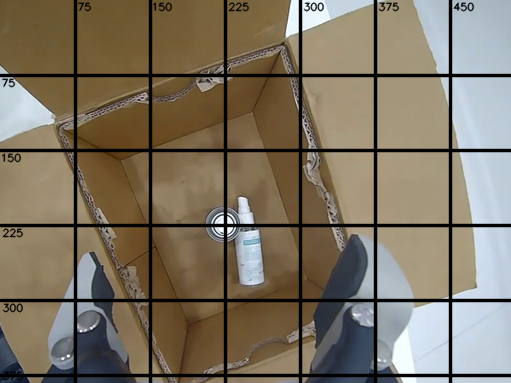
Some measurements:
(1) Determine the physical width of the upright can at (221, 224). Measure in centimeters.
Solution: 4.9 cm
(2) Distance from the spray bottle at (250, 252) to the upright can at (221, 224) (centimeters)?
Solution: 5.8 cm
